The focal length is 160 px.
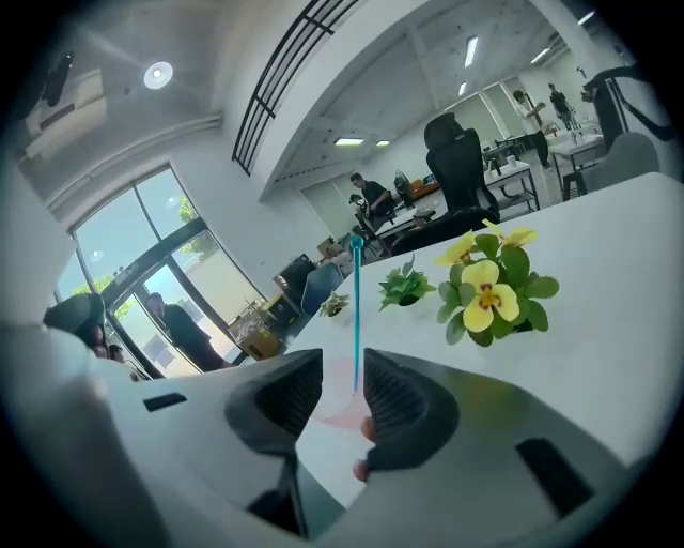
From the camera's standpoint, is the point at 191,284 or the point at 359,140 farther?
the point at 359,140

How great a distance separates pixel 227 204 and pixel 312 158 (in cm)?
212.8

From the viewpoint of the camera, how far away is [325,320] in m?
0.493

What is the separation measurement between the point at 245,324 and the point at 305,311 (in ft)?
6.075

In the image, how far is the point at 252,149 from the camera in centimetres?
234.3

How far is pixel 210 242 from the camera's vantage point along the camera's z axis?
2.482m

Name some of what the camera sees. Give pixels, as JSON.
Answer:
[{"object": "star stick", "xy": [356, 311]}, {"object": "cup", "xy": [333, 407]}]

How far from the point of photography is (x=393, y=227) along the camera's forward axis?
1.960 m

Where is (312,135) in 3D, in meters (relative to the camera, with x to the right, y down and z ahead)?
(-0.525, -2.392, 2.315)

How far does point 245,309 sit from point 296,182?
10.278ft

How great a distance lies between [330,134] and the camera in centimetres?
260.3

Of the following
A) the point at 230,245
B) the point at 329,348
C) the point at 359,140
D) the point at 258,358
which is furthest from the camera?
the point at 359,140

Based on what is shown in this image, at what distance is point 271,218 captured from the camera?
311.4 centimetres

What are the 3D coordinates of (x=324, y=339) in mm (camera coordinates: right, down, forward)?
(-48, 178, 402)

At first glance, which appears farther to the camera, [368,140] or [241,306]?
[368,140]

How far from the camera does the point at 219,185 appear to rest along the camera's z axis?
2.475 meters

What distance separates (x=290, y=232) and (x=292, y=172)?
1.444 m

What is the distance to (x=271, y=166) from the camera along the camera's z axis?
2246mm
